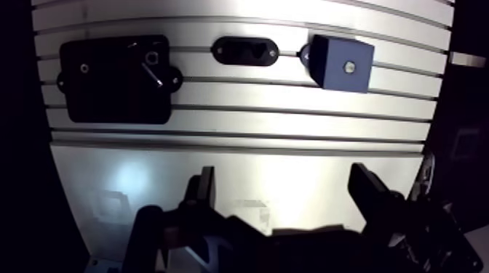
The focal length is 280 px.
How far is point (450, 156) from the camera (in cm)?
166.1
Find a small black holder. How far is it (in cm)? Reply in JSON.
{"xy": [244, 51], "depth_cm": 41.5}
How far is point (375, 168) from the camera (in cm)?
51.6
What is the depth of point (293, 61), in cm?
43.3
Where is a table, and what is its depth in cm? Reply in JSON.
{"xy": [240, 123], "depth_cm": 48.3}
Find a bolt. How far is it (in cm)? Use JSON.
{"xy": [153, 75], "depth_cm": 42.8}
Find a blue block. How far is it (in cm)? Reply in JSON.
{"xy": [343, 64], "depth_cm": 36.5}
